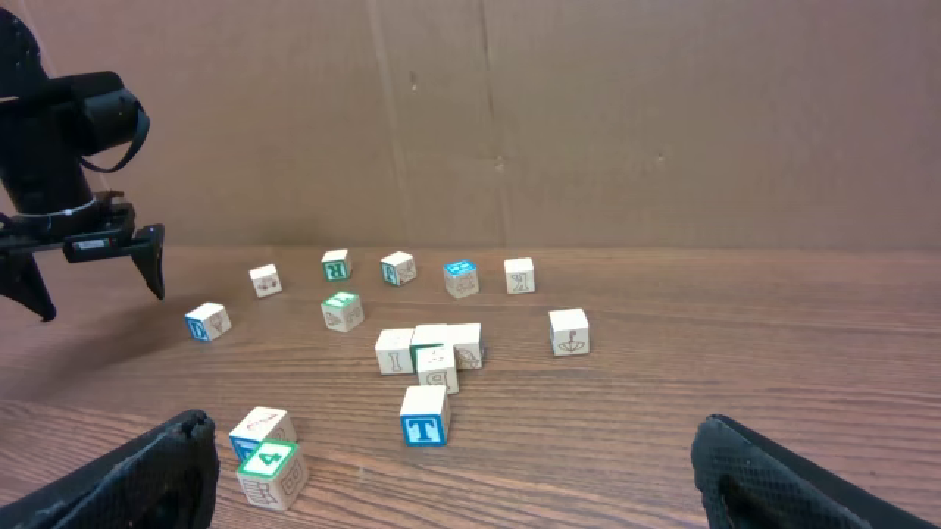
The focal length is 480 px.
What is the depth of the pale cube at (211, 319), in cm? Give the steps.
Real span ~ 4.1 cm
Opposite edges: (189, 331), (225, 313)
Apparent span = sqrt((225 - 189)**2 + (331 - 313)**2) = 40 px
Distance = focal length * real span / apparent span = 480 * 4.1 / 40 = 49.2 cm
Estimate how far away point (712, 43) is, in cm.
49.3
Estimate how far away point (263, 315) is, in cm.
55.6
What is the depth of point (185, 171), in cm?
79.7
